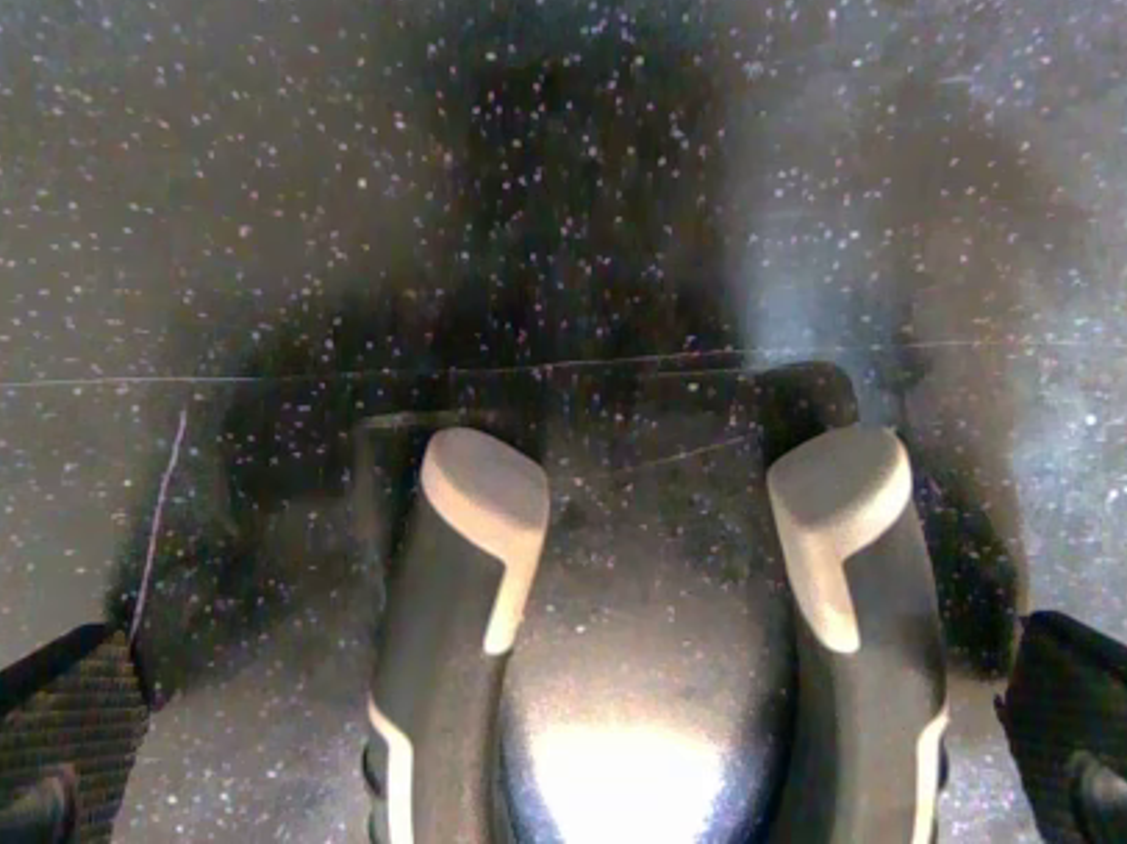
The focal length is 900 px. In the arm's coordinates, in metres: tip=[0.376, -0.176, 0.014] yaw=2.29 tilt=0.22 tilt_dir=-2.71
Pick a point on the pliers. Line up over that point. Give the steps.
Pliers: pixel (478, 573)
Where the gripper would land: (554, 678)
Gap right in the image: about -0.007 m
Gap up in the image: about 0.022 m
Image right, in the arm's axes = (cos(yaw), sin(yaw)) = (cos(2.29), sin(2.29)) = (-0.659, 0.752)
Image up, in the arm's axes = (-sin(yaw), cos(yaw)) = (-0.752, -0.659)
Move = gap right * image right + gap up * image up = -0.007 * (-0.659, 0.752) + 0.022 * (-0.752, -0.659) = (-0.012, -0.020) m
Goal = tip + move = (0.376, -0.176) + (-0.012, -0.020) = (0.364, -0.196) m
Length of the move = sqrt((-0.012)^2 + (-0.020)^2) = 0.023 m
Already lined up (within 0.02 m)? 0.023 >= 0.02, so no
